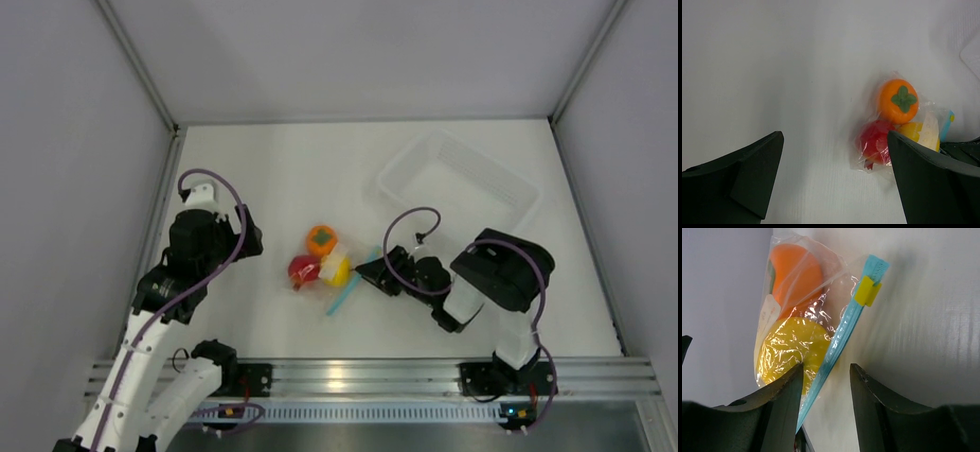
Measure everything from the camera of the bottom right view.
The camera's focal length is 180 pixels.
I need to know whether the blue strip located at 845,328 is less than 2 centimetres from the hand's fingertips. Nope
